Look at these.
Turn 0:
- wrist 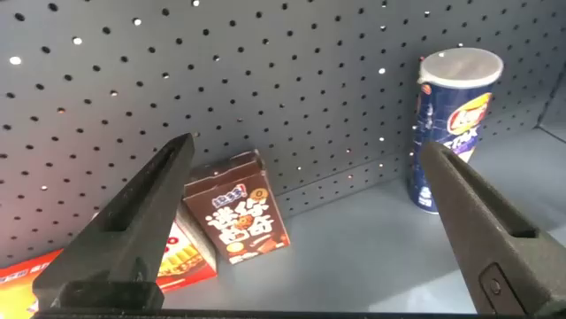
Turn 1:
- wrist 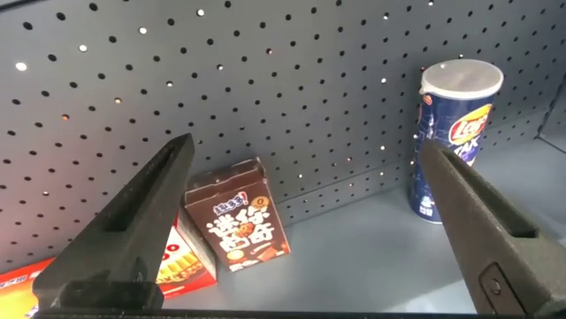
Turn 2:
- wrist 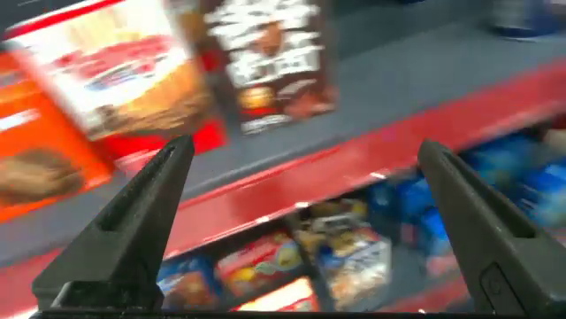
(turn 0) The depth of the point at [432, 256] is 36.0 centimeters.
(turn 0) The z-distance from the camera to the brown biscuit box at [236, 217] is 34.9 centimeters.
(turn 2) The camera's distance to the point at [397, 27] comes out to 39.0 centimeters.
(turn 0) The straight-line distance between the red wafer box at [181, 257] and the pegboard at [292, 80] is 24.6 centimeters.
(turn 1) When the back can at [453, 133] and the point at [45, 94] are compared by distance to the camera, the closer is the point at [45, 94].
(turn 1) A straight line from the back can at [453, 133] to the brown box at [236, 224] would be 25.7 centimeters long.
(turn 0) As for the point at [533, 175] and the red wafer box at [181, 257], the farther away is the point at [533, 175].
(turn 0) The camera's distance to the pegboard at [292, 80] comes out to 31.3 centimeters.
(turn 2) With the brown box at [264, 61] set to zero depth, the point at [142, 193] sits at -14.0 centimeters.
